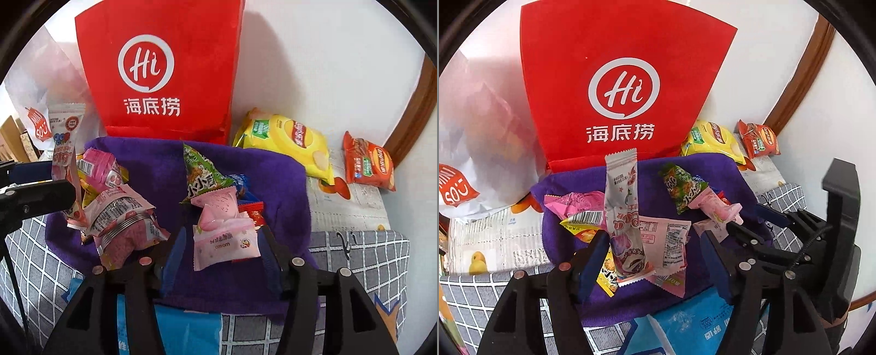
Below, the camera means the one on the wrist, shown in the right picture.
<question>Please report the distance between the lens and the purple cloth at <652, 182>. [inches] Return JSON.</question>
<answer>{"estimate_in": 11.2}</answer>
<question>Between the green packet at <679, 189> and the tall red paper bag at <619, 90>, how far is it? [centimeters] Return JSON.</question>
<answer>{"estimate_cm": 16.1}</answer>
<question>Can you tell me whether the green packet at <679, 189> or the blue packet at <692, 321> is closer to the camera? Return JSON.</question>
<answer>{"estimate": "blue packet"}</answer>
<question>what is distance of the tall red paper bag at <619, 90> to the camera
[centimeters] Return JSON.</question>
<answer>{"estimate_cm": 16.3}</answer>
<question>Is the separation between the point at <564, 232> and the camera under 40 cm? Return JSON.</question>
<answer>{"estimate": true}</answer>
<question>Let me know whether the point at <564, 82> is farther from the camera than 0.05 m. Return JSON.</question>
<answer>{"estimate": true}</answer>
